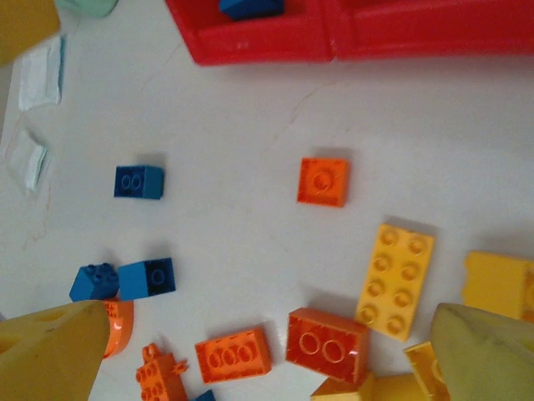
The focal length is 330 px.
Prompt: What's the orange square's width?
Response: A grasp on the orange square requires a jaw opening of about 3.3 cm.

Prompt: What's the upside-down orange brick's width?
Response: A grasp on the upside-down orange brick requires a jaw opening of about 3.6 cm.

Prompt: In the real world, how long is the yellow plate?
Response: At full length, the yellow plate measures close to 6.2 cm.

